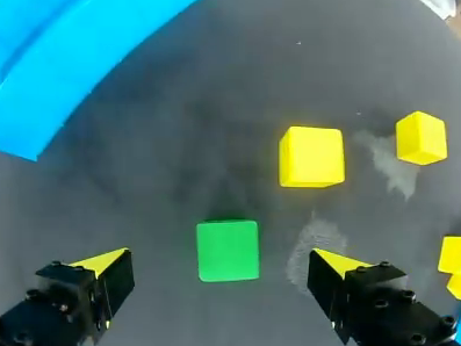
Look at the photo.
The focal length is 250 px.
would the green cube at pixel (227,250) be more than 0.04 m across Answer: no
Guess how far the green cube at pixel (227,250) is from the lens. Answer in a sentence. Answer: The z-distance from the camera to the green cube at pixel (227,250) is 0.113 m.
